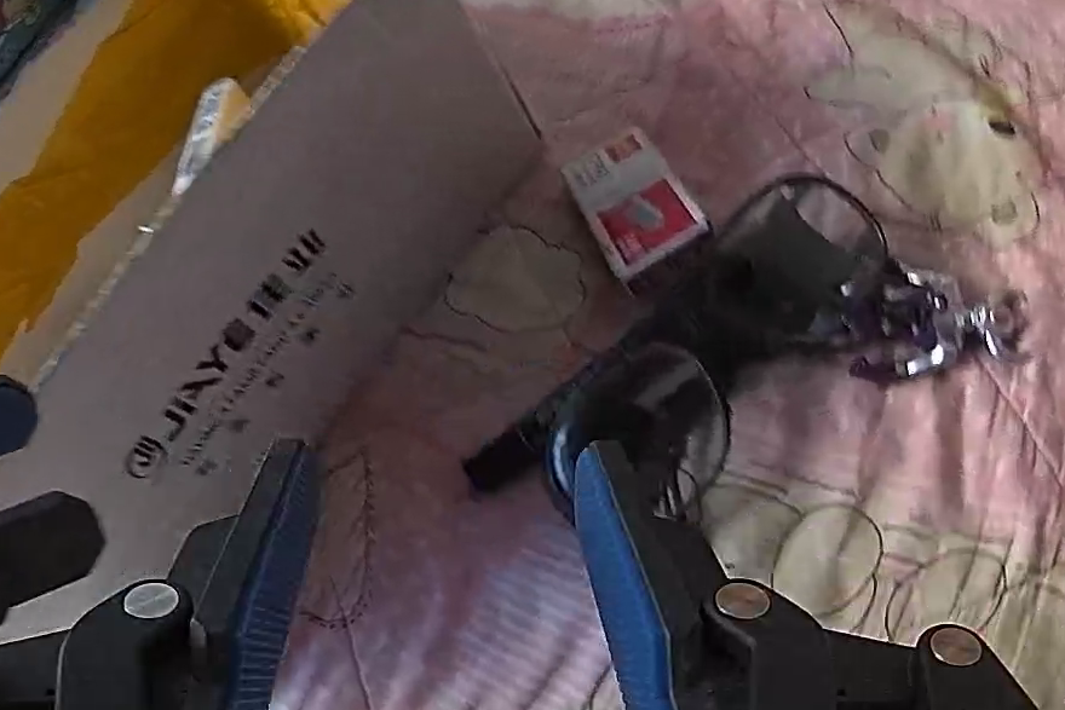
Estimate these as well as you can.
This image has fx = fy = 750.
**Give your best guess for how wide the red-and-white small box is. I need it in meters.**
0.036 metres

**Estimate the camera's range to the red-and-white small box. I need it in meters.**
0.258 metres

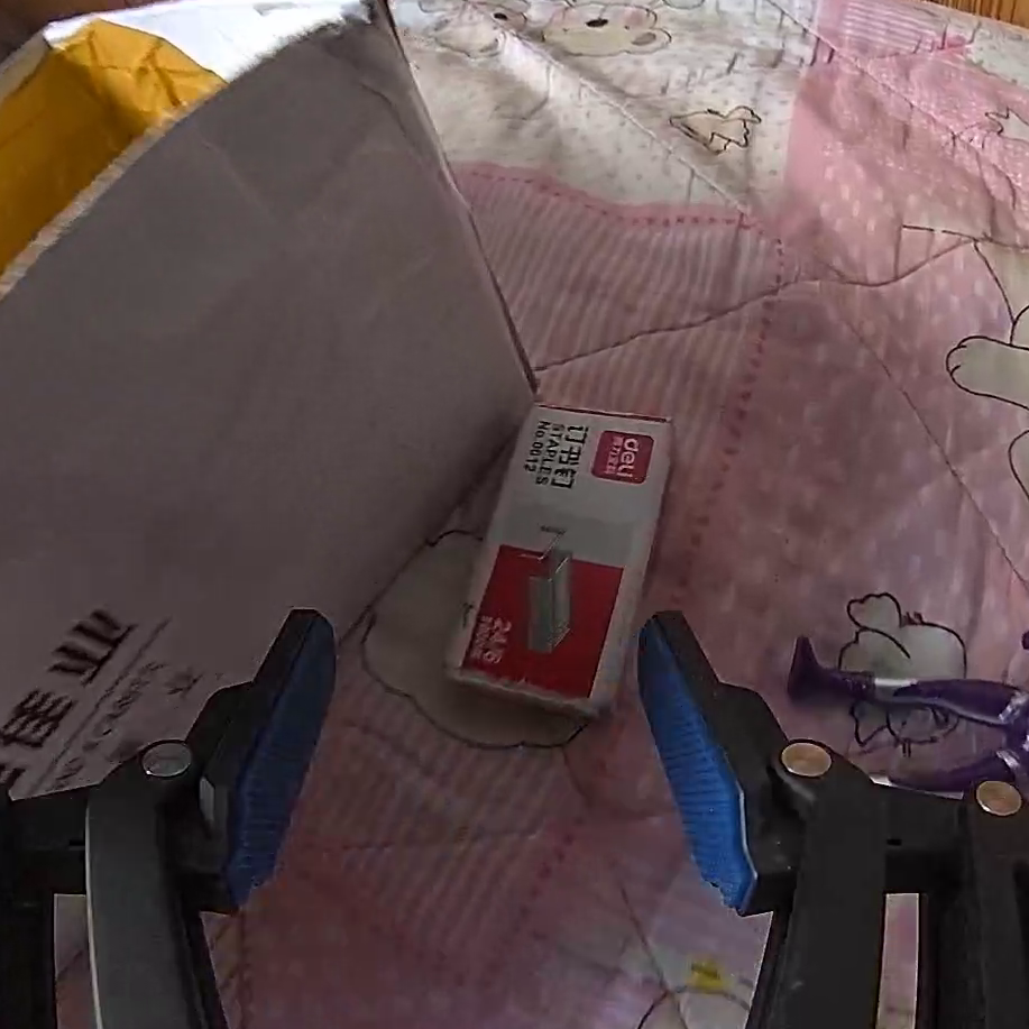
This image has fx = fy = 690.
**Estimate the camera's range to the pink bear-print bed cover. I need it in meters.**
0.157 metres

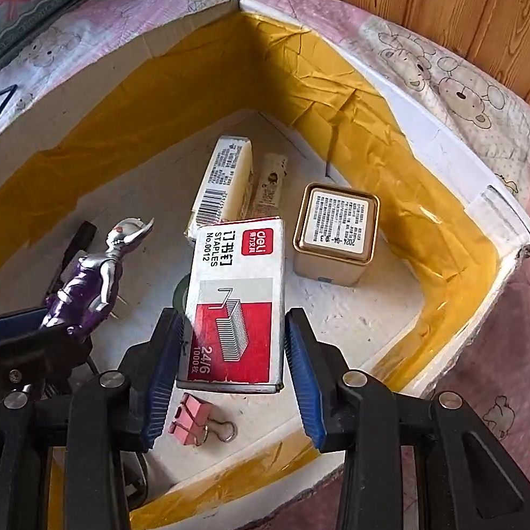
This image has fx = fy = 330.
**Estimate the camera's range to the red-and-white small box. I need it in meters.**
0.111 metres

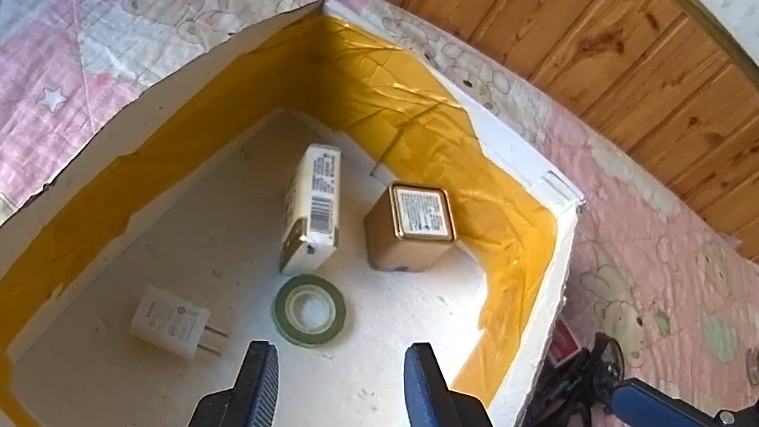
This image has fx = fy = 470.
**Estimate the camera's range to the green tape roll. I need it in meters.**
0.306 metres

